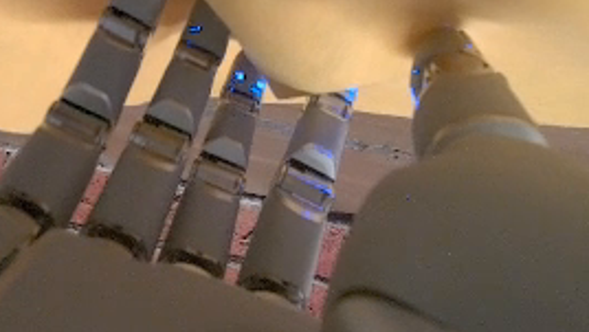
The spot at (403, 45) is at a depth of 5 inches.
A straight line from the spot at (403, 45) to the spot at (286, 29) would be 1 inch long.
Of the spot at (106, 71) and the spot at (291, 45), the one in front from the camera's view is the spot at (106, 71).
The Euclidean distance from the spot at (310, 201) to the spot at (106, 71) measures 2 inches.
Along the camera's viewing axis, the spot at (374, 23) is 5 inches out.
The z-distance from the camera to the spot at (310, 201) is 5 inches.
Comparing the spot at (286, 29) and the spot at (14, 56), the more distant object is the spot at (14, 56).
